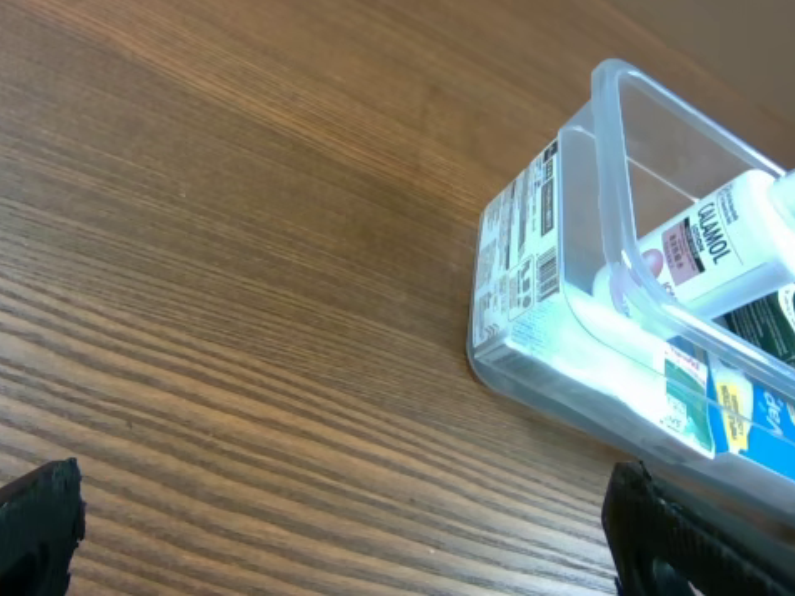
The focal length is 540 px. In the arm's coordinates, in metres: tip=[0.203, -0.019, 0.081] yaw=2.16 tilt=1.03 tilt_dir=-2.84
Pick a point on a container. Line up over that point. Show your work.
Container: at (652, 379)
Going straight down, the gripper lands at: (213, 536)
Offset right in the image ≈ 0.180 m
Offset up in the image ≈ 0.070 m
Image right, in the arm's axes = (cos(yaw), sin(yaw)) = (cos(2.16), sin(2.16)) = (-0.556, 0.831)
Image up, in the arm's axes = (-sin(yaw), cos(yaw)) = (-0.831, -0.556)
Move = offset right × image right + offset up × image up = 0.180 × (-0.556, 0.831) + 0.070 × (-0.831, -0.556) = (-0.158, 0.111) m
Goal = tip + move = (0.203, -0.019) + (-0.158, 0.111) = (0.045, 0.092) m
Distance to move = √((-0.158)² + 0.111²) = 0.193 m
Lined up before moving (within 0.02 m)? 0.193 ≥ 0.02, so no
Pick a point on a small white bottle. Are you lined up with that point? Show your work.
Small white bottle: at (734, 247)
Going straight down, the gripper lands at: (213, 536)
Offset right in the image ≈ 0.190 m
Offset up in the image ≈ 0.116 m
Image right, in the arm's axes = (cos(yaw), sin(yaw)) = (cos(2.16), sin(2.16)) = (-0.556, 0.831)
Image up, in the arm's axes = (-sin(yaw), cos(yaw)) = (-0.831, -0.556)
Move = offset right × image right + offset up × image up = 0.190 × (-0.556, 0.831) + 0.116 × (-0.831, -0.556) = (-0.202, 0.093) m
Goal = tip + move = (0.203, -0.019) + (-0.202, 0.093) = (0.001, 0.074) m
Distance to move = √((-0.202)² + 0.093²) = 0.222 m
Lined up (within 0.02 m)? 0.222 ≥ 0.02, so no
